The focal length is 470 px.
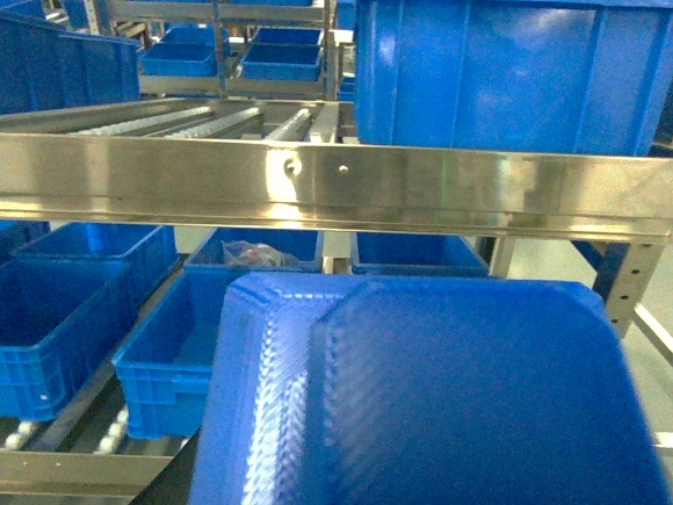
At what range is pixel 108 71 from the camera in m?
1.167

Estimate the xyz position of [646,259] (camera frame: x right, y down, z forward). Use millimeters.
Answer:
(473, 11, 708)

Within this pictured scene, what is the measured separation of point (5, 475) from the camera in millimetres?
789

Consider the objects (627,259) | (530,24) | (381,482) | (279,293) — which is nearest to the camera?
(381,482)

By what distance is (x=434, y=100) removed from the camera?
499 millimetres

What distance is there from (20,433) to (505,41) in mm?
980

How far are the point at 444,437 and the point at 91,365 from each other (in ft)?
3.537

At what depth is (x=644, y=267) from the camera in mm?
714

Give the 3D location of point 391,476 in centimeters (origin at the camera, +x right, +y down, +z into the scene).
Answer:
(0.7, 3.0, 6.1)

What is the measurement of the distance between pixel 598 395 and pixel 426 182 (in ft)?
1.524

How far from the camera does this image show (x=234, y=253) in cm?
143.3

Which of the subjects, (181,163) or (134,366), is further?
(134,366)

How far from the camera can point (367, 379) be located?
68mm

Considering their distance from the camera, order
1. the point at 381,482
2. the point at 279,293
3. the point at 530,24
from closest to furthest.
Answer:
the point at 381,482, the point at 279,293, the point at 530,24

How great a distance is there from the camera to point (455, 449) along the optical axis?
0.063 meters

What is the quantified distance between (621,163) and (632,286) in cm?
32.0

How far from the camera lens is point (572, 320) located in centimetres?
7.5

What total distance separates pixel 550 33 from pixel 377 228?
0.263 meters

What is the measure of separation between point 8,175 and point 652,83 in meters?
0.703

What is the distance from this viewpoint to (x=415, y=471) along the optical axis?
6.2cm

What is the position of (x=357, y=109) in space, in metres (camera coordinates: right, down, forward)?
(0.024, -0.158, 0.525)

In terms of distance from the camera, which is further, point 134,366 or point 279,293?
point 134,366

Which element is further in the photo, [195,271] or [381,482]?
[195,271]
